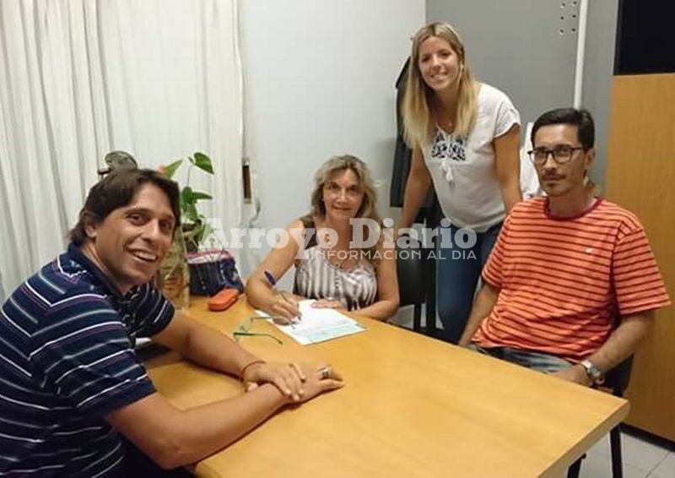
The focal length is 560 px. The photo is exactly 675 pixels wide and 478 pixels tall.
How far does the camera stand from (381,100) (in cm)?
322

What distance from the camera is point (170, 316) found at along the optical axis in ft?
4.58

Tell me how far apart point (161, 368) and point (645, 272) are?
1.30 metres

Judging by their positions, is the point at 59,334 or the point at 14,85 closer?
the point at 59,334

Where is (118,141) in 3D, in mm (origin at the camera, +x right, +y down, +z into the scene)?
(-853, -380, 2184)

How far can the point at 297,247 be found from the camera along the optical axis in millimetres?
2051

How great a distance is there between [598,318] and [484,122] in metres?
0.84

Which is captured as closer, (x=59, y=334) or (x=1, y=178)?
(x=59, y=334)

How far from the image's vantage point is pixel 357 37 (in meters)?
3.02

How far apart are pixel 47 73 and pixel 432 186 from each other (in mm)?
1599

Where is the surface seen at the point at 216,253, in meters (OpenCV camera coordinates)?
(-0.43, 0.05, 1.98)

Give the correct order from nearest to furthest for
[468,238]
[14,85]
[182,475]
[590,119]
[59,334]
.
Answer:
[59,334], [182,475], [590,119], [14,85], [468,238]

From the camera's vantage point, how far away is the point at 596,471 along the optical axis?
2111 millimetres

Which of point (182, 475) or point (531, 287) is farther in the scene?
point (531, 287)

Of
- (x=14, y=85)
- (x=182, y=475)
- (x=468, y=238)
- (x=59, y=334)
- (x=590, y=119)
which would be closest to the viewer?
(x=59, y=334)

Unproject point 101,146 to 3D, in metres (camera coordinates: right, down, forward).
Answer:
(-0.90, -0.35, 2.13)

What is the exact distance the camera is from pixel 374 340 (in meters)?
1.50

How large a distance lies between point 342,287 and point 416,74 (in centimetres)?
86

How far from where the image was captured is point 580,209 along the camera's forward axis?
165cm

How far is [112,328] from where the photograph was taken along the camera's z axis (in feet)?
3.19

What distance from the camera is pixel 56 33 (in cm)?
195

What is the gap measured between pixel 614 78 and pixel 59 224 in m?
2.15

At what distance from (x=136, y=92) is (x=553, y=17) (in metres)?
2.02
